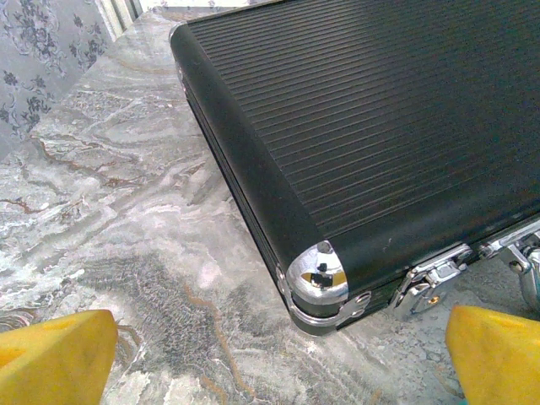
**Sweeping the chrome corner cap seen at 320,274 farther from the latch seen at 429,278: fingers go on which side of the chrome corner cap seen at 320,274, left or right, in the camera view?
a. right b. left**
a

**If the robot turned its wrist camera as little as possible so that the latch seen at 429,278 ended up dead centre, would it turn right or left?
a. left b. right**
b

